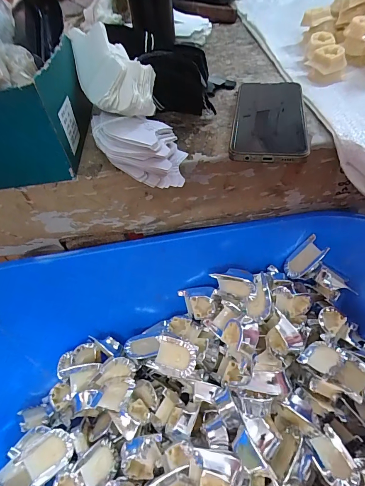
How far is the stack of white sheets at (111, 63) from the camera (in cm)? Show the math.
Edges: (101, 22), (101, 110)
True size ≈ 9.1 cm
Size in pixels = 110 - 22 = 88 px
Focal length ≈ 310 px
Distance from the camera = focal length * true size / size in pixels = 310 * 9.1 / 88 = 32.1 cm
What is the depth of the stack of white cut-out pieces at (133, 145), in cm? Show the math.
Edges: (102, 152), (186, 153)
True size ≈ 8.7 cm
Size in pixels = sqrt((186 - 102)^2 + (153 - 152)^2) = 84 px
Distance from the camera = focal length * true size / size in pixels = 310 * 8.7 / 84 = 32.1 cm
